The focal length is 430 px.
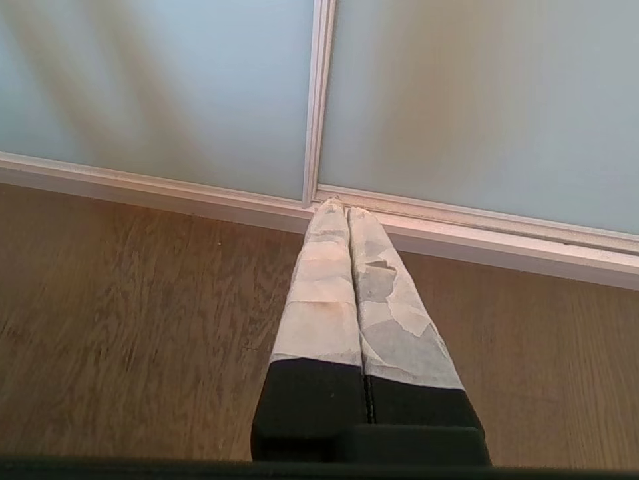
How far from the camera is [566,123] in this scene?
0.495 meters

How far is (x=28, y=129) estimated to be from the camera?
0.663 metres

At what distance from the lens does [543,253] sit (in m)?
0.753

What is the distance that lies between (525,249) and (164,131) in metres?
0.626

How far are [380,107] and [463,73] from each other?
10.0 centimetres

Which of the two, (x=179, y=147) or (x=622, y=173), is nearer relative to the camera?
(x=622, y=173)

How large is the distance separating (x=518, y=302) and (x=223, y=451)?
568mm

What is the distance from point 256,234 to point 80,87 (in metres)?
0.372

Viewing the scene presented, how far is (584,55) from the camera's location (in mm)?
416

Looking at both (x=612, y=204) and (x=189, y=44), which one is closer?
(x=189, y=44)

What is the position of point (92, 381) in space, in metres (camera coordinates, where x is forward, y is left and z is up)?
(0.669, 0.365, -0.227)

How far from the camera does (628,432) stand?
706 millimetres

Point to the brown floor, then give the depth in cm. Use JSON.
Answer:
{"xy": [76, 300], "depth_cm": 72.2}

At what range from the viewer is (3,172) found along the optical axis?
0.777 metres

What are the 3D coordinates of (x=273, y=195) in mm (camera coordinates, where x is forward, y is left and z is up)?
(741, 80, 78)

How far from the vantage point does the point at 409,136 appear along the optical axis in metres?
0.548

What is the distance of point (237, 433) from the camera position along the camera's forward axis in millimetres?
655
